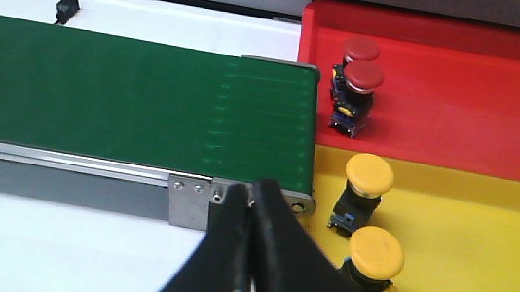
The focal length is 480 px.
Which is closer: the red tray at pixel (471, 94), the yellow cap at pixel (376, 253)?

Closer: the yellow cap

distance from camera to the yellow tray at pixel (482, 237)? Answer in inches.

Somewhere near 16.9 in.

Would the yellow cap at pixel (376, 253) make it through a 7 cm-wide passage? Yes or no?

Yes.

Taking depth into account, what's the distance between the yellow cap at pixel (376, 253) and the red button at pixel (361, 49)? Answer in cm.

Approximately 22.6 cm.

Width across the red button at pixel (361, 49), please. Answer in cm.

My estimate is 3.5 cm.

